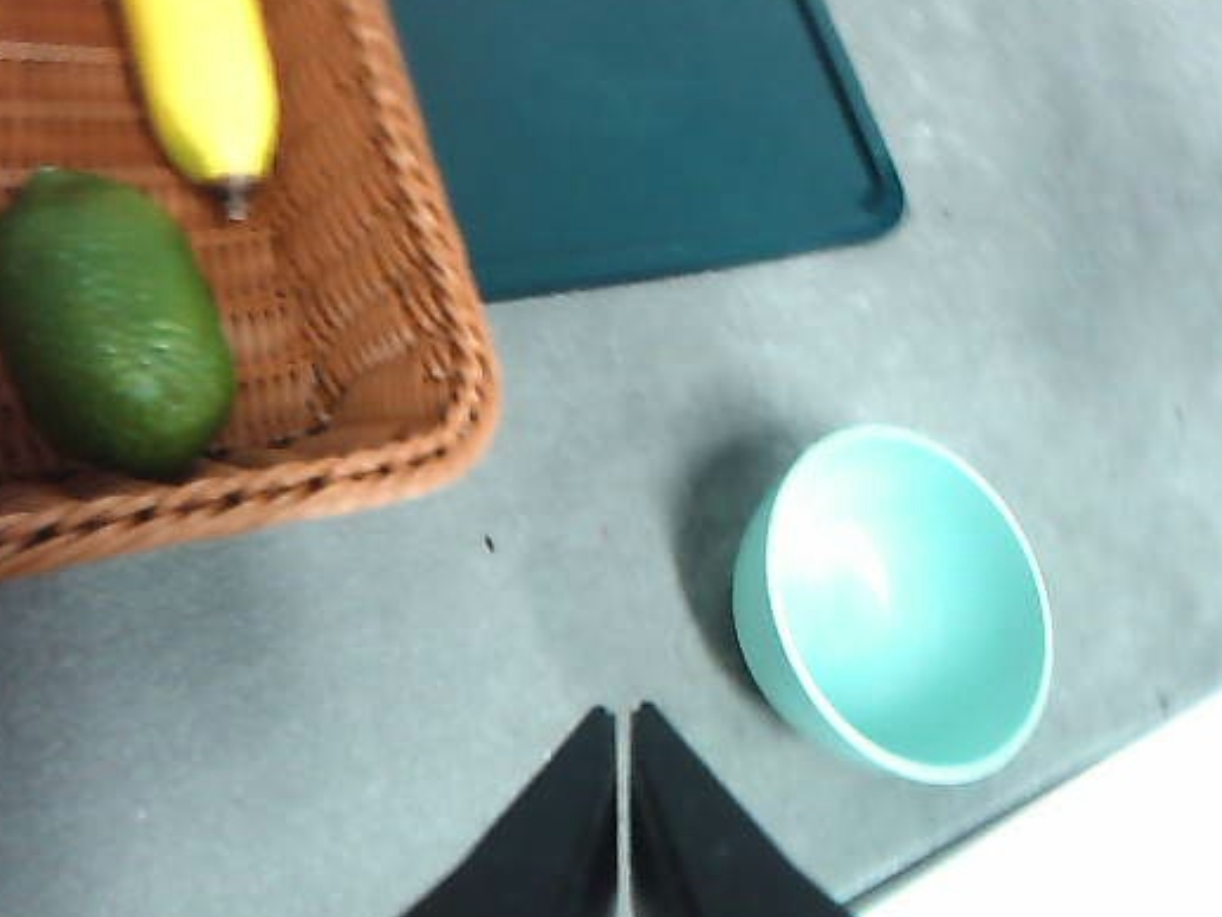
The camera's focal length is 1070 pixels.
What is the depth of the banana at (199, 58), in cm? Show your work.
Physical size: about 3.7 cm
Opposite edges: (138, 71), (266, 46)
Size in the image = sqrt((266 - 138)^2 + (71 - 46)^2) = 130 px
Distance from the camera = focal length * physical size / size in the image = 1070 * 3.7 / 130 = 30.5 cm
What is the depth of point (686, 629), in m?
0.380
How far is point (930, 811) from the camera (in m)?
0.405
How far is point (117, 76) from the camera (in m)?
0.338
